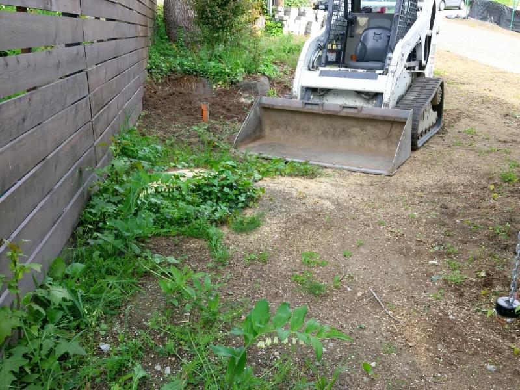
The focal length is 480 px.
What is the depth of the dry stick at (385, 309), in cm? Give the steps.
Edges: (369, 288), (399, 322)
Actual size ~ 30.1 cm
Apparent size = sqrt((399 - 369)**2 + (322 - 288)**2) = 45 px
Depth = focal length * actual size / apparent size = 480 * 30.1 / 45 = 321.1 cm
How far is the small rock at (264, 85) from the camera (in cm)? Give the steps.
Edges: (263, 76), (263, 95)
Actual size ~ 37.9 cm
Apparent size = 95 - 76 = 19 px
Depth = focal length * actual size / apparent size = 480 * 37.9 / 19 = 957.5 cm
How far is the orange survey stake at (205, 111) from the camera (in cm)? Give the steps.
Edges: (204, 102), (205, 122)
Actual size ~ 32.5 cm
Apparent size = sqrt((205 - 204)**2 + (122 - 102)**2) = 20 px
Depth = focal length * actual size / apparent size = 480 * 32.5 / 20 = 780.0 cm
